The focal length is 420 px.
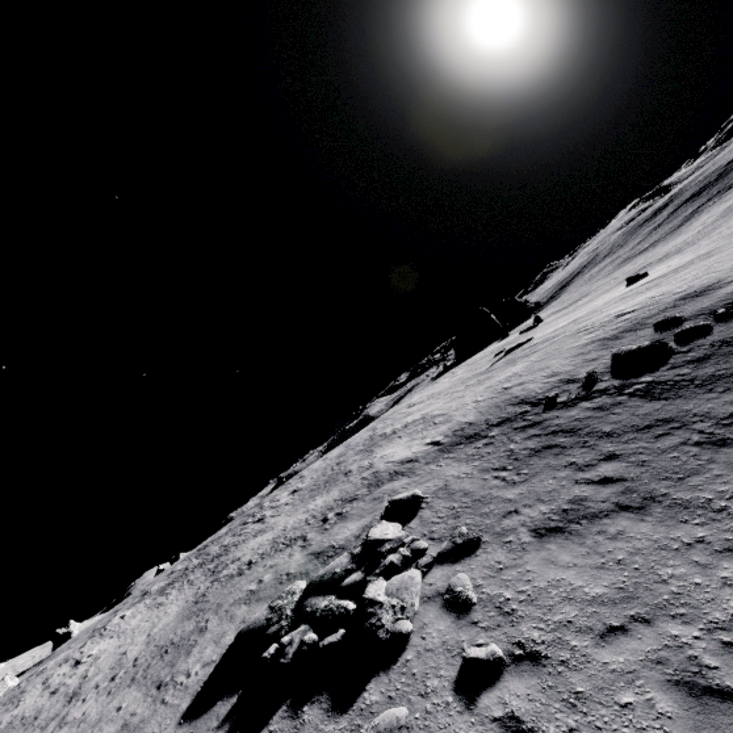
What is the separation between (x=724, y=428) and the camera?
30.6 feet

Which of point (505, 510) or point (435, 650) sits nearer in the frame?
point (435, 650)

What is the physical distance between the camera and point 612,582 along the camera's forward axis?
7.21m

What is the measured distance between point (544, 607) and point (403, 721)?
2.91 metres

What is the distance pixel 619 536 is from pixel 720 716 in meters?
3.43

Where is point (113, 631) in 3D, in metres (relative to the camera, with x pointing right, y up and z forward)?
(-11.47, -12.02, 20.15)

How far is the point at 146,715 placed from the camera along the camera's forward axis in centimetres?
1022

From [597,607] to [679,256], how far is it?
42.1 m

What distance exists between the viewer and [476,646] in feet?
24.1

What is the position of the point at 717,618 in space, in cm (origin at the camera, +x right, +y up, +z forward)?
(487, -347, 582)

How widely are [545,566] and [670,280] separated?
2310 cm

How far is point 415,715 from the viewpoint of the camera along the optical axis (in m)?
6.74

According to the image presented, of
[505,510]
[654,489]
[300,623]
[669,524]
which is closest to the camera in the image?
[669,524]

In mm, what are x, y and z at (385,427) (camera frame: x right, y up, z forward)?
(1504, -4590, 32116)

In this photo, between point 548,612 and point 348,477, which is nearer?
point 548,612

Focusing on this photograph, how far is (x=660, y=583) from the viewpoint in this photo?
22.1ft

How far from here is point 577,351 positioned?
1984 centimetres

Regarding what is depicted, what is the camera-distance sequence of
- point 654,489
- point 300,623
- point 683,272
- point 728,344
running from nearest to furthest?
point 654,489 → point 300,623 → point 728,344 → point 683,272

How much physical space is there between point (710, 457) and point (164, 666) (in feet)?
49.2

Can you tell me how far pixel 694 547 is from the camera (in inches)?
277

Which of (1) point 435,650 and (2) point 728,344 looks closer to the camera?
(1) point 435,650

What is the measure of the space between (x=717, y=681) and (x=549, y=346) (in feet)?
69.4

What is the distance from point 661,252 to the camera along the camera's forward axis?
52860 mm
